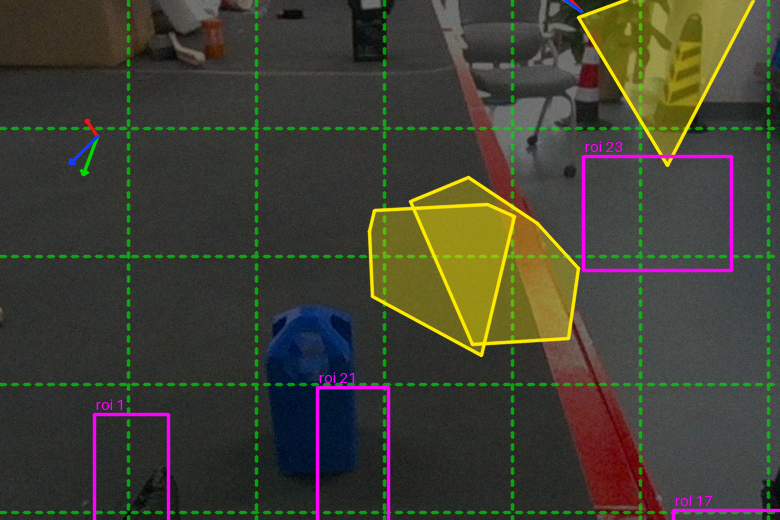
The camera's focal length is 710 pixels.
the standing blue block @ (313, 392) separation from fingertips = 28.4 cm
